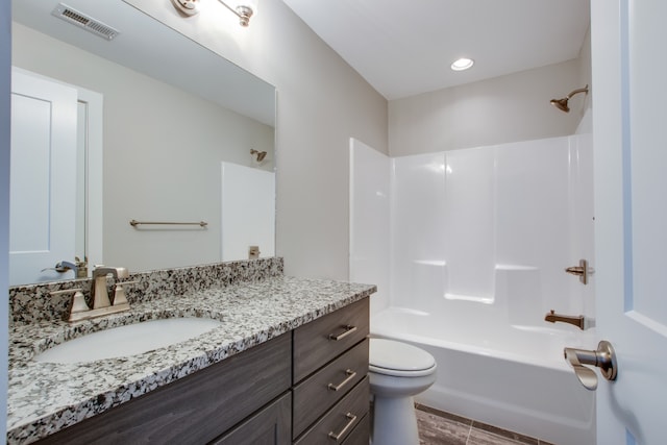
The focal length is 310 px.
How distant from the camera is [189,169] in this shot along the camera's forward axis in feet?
4.09

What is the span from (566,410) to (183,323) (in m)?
2.01

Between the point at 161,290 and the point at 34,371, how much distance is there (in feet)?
1.81

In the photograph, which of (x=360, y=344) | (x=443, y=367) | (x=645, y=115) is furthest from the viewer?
(x=443, y=367)

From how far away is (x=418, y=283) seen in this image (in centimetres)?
284

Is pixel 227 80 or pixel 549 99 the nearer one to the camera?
pixel 227 80

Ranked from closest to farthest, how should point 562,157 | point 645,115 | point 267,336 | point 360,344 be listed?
point 645,115, point 267,336, point 360,344, point 562,157

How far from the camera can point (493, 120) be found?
260 centimetres

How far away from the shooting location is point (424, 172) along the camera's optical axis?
9.35 feet

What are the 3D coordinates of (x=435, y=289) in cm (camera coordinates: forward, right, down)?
(275, 90, 59)

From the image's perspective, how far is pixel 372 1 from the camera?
1706mm

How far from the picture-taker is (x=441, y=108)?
2793mm

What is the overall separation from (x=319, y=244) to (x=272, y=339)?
1.18 metres

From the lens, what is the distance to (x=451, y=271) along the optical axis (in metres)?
2.72

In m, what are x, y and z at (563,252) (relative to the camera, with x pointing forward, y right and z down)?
(2.34, 1.73, 0.23)

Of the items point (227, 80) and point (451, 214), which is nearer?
point (227, 80)

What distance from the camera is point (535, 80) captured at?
8.01ft

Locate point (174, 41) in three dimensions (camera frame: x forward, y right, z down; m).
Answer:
(1.19, -0.61, -0.69)

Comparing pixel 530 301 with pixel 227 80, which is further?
pixel 530 301

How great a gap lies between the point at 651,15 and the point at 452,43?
1913mm

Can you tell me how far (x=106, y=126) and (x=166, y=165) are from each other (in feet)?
0.70

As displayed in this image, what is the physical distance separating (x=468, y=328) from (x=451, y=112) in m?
1.87

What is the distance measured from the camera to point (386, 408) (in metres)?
1.58
